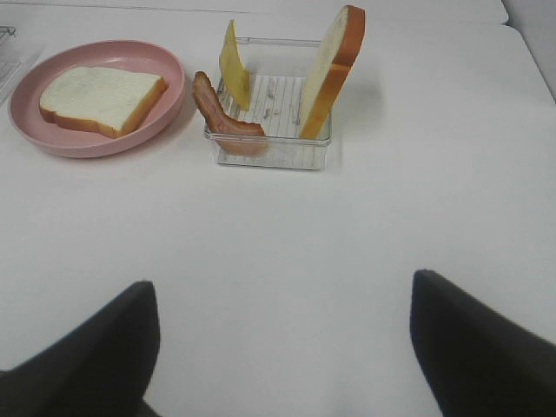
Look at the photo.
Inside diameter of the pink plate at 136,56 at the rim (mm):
197
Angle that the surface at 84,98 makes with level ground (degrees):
2
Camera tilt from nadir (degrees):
38
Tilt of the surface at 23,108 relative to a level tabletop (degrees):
55
